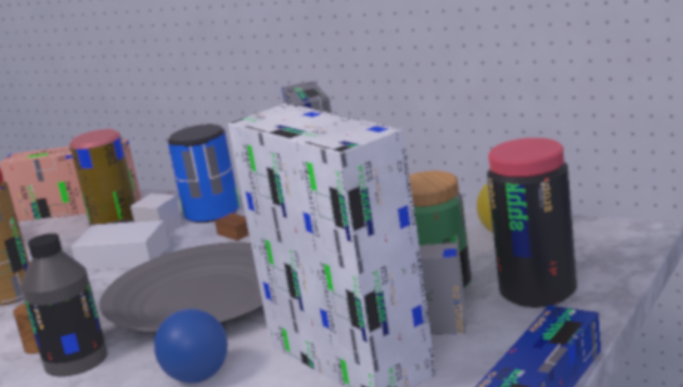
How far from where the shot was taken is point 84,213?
143.2 cm

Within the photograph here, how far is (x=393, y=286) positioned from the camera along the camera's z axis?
85.5cm

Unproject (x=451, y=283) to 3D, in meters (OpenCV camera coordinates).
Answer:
(0.098, 0.080, 0.951)

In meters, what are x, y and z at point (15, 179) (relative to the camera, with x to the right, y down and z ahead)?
(-0.442, -0.019, 1.422)

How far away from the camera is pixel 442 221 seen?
1008 mm

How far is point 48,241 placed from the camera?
0.97 meters

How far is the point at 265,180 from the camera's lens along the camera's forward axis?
2.955 feet

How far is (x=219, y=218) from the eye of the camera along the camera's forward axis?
132.7cm

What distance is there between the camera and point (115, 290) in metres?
1.13

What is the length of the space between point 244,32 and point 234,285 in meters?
0.68

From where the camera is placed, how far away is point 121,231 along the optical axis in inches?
49.34

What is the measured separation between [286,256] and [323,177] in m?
0.12

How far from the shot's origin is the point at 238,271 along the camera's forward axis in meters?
1.16

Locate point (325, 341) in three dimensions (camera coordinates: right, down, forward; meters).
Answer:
(-0.014, 0.127, 0.910)

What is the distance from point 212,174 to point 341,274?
0.49 metres
